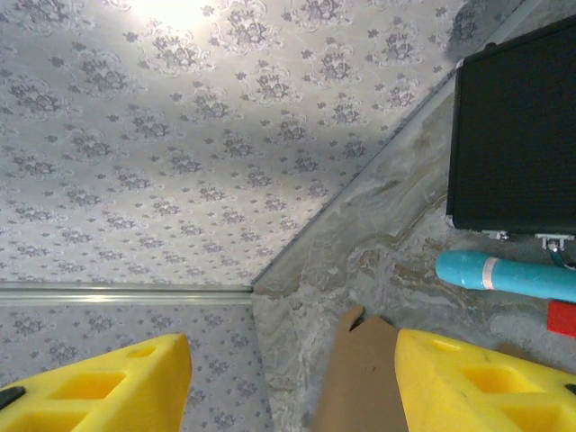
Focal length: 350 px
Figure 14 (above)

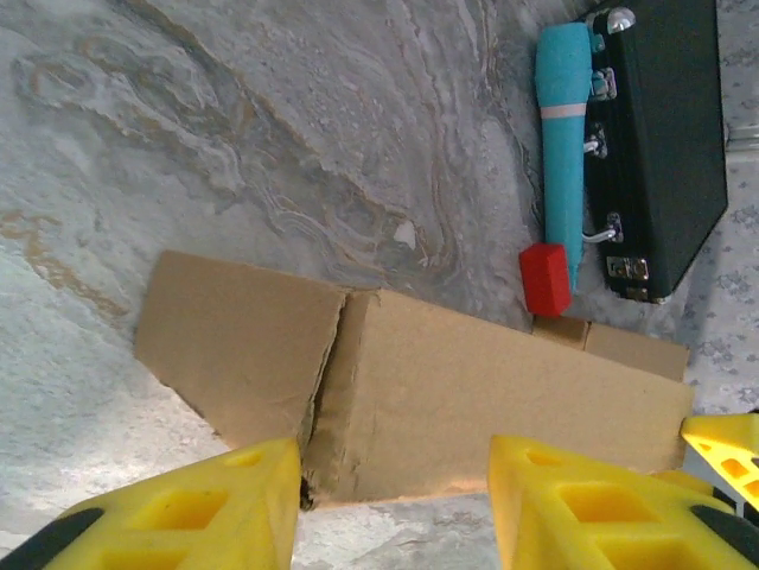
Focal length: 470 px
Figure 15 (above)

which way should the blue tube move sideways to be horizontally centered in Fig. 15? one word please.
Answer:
left
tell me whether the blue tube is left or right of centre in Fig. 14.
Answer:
right
